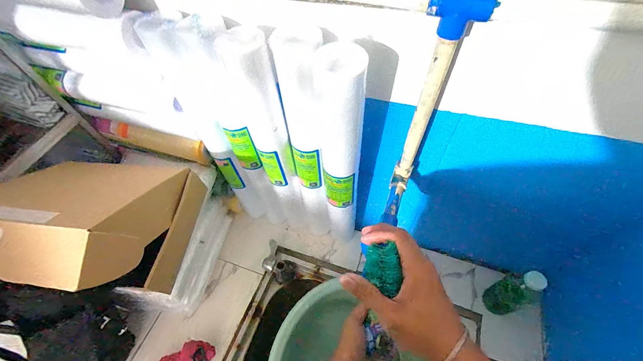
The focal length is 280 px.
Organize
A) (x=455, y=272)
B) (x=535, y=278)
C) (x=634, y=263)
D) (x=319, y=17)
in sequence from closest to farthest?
(x=319, y=17)
(x=634, y=263)
(x=535, y=278)
(x=455, y=272)

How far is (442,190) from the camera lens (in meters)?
0.610

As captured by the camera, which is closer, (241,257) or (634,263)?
(634,263)

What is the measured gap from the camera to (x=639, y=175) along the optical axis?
1.306 ft

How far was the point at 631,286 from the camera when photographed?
38.7 cm

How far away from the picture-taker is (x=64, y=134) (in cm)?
57.8

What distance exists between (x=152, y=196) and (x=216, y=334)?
0.360m

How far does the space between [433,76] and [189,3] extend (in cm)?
32.6

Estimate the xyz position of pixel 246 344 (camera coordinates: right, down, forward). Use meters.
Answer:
(-0.164, 0.358, 0.614)

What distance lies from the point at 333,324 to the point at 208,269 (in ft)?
1.053

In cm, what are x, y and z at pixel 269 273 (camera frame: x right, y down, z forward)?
(-12.7, 22.9, 68.8)

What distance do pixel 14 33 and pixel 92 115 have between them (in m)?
0.190

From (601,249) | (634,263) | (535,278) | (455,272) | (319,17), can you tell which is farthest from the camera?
(455,272)

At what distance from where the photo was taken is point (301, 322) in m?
0.536

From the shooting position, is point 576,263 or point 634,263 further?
point 576,263

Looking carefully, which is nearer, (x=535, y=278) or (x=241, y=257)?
(x=535, y=278)

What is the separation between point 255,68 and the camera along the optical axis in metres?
0.344

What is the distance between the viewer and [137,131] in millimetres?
579

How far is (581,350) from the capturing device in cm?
44.0

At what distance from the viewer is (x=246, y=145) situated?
501 millimetres

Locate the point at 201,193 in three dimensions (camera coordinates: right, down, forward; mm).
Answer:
(-228, 25, 536)

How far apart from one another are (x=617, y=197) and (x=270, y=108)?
52.9cm

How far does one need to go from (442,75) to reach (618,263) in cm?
39.1
